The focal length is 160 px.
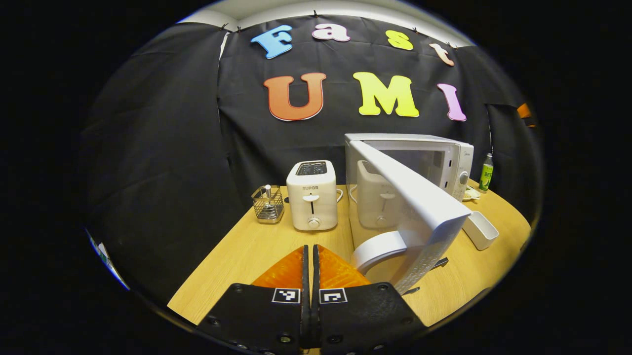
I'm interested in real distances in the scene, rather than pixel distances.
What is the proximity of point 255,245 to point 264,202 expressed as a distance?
13.7 centimetres

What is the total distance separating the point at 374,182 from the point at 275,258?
0.271 metres

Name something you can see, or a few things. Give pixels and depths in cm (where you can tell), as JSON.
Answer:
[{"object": "curved white handle", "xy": [377, 246], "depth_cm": 10.3}, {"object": "wire basket", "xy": [266, 202]}, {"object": "white toaster", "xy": [312, 195], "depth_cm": 33.8}, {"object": "bench", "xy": [257, 252], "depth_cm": 30.9}, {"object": "white tray", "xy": [479, 230]}]

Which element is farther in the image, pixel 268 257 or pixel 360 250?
pixel 268 257

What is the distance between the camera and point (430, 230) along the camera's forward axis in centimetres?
6.6

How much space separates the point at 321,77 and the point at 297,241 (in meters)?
0.779

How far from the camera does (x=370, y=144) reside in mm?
339

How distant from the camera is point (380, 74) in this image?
23.27 inches

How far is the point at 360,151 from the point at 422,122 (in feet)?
2.352

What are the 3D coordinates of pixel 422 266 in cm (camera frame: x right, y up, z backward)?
(8.2, -7.5, -8.1)

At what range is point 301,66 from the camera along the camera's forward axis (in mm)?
588

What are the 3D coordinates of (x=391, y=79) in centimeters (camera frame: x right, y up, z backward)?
(40.5, 60.6, -59.3)

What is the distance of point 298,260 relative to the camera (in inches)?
4.27

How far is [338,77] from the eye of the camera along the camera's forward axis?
61.2cm

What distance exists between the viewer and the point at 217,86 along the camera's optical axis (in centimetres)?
54.5

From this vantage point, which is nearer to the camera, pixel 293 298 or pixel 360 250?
pixel 293 298

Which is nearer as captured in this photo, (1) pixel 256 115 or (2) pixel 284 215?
(2) pixel 284 215

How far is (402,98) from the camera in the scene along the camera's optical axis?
0.624m
